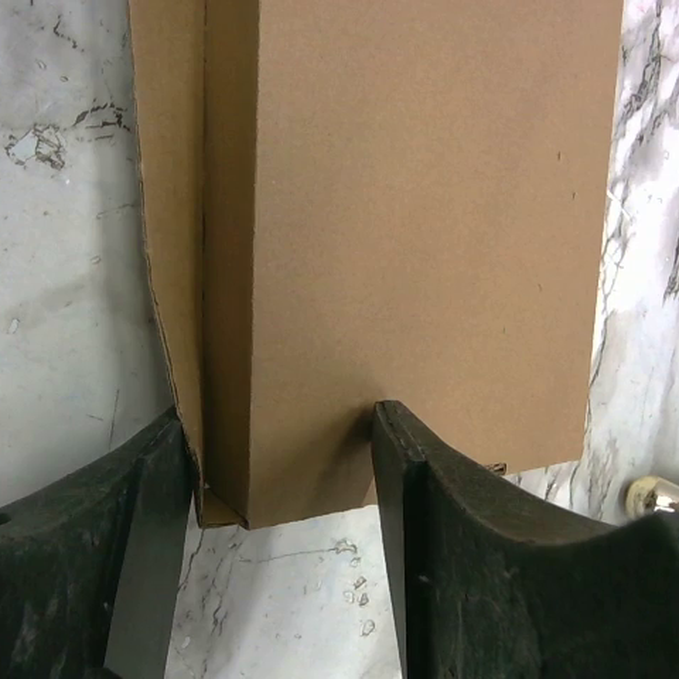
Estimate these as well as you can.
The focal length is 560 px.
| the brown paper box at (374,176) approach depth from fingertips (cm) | 4.0 |
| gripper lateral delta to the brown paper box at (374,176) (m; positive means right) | +0.024 |
